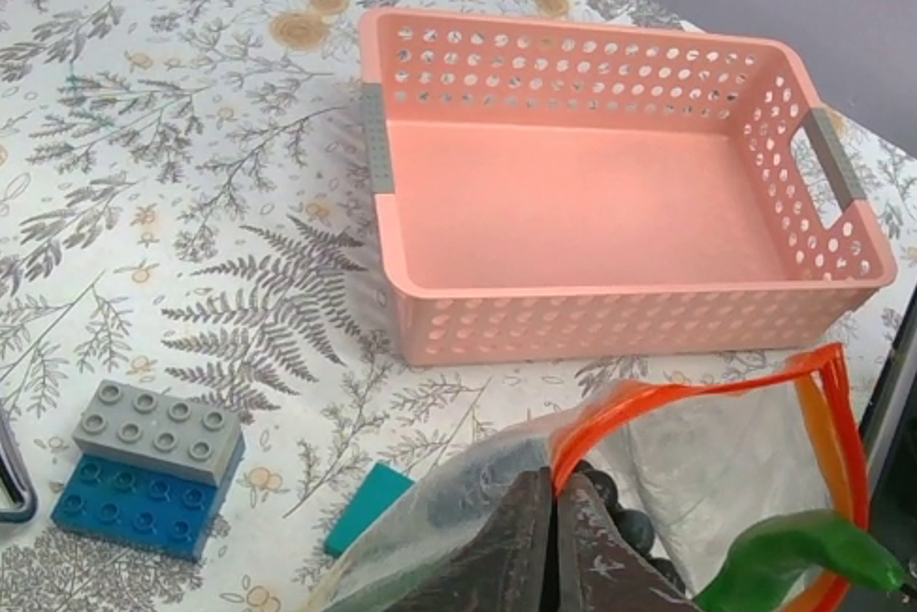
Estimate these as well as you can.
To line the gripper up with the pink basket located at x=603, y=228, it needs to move three centimetres right.
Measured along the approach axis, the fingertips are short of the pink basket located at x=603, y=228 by thirty-five centimetres.
